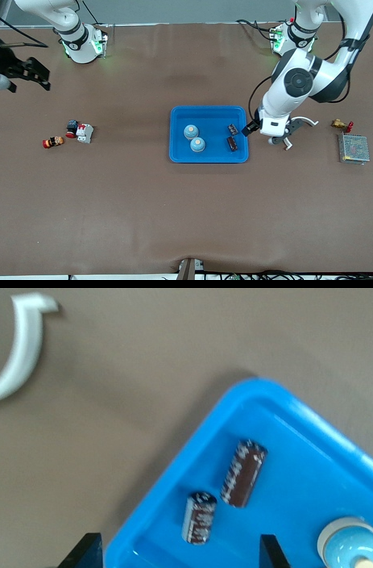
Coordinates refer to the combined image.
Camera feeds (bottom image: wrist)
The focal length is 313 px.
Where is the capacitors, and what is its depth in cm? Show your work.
Pixel: (201, 518)
Opposite edges: (193, 543), (204, 492)
Size in the image = √((204 − 193)² + (543 − 492)²) = 52 px
Actual size ≈ 5.3 cm
Distance from the camera = focal length × actual size ÷ size in the image = 313 × 5.3 ÷ 52 = 31.9 cm
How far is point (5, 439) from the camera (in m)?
0.322
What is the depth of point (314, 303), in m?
0.281
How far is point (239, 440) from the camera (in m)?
0.314
